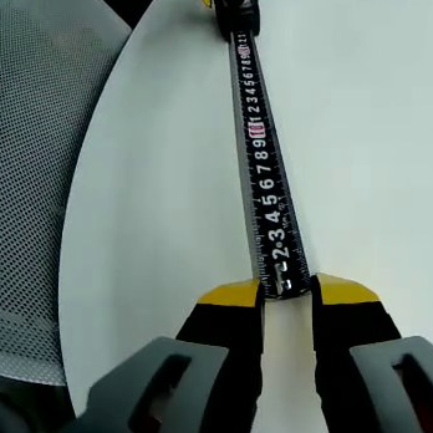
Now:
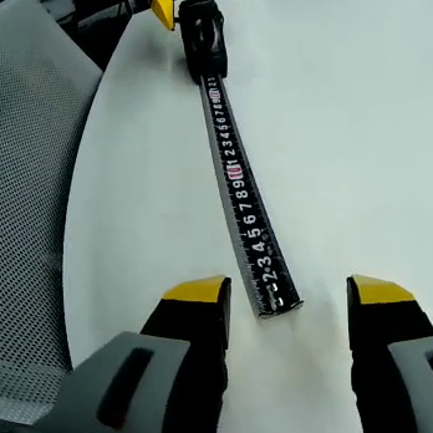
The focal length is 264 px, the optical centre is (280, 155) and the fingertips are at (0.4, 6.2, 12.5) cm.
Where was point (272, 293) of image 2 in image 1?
[281, 273]
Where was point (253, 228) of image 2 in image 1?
[269, 194]
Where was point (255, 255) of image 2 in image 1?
[267, 226]
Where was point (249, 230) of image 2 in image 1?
[264, 196]
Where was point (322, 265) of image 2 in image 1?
[342, 246]
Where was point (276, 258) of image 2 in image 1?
[291, 232]
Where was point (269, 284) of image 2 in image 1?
[278, 262]
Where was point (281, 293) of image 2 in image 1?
[291, 274]
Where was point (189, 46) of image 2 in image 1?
[220, 2]
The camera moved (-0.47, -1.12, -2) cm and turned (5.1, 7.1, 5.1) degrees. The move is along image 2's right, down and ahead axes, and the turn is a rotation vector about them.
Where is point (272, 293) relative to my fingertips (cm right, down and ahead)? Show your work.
Same point in image 1: (281, 273)
Lens distortion: too large to triangulate
Depth ≈ 13.1 cm
Right of the camera ≈ -0.4 cm
Down from the camera ≈ 7.6 cm
From the fingertips = (right, down, depth) - fingertips = (-0.4, 7.6, 13.1) - (0.4, 6.2, 12.5) = (-0.8, 1.4, 0.6) cm
Between the fingers? maybe
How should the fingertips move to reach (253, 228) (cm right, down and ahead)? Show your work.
Same point in image 1: (269, 194)
Lens distortion: small
Without the rotation = (269, 194) rotated by (-5.1, -7.1, -5.1) degrees = (240, 221)
Parallax in x = 240 - 253 = -13 px
Pixels from centre = 240 - 280 = -40 px
Depth = (focal length * move right - pixels from centre * move ahead) / parallax = (264 * (-0.47) - (-40) * (-2)) / (-13) = (-124.08 - 80) / (-13) = -204.08 / (-13) = 15.7 cm
Right of the camera ≈ -1.7 cm
Down from the camera ≈ 4.5 cm
From the fingertips = (right, down, depth) - fingertips = (-1.7, 4.5, 15.7) - (0.4, 6.2, 12.5) = (-2.1, -1.7, 3.2) cm
Between the fingers? no
